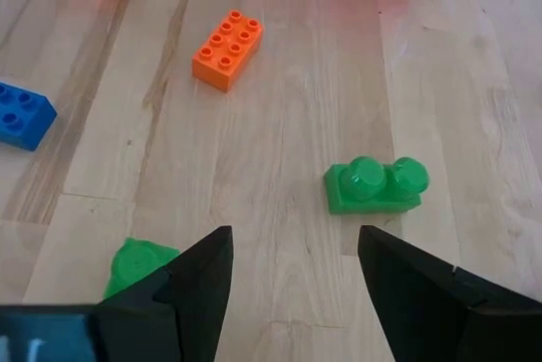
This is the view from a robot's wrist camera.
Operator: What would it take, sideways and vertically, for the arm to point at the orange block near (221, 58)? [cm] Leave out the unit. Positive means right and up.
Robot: -4.3, 5.8
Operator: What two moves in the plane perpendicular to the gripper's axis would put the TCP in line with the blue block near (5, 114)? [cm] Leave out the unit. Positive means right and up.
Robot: -16.7, 2.7
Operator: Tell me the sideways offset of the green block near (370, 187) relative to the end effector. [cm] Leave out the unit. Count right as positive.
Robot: 5.6
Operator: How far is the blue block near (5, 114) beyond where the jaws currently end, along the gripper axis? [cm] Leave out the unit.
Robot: 9.9
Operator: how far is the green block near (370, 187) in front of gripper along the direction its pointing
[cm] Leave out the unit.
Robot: 9.5
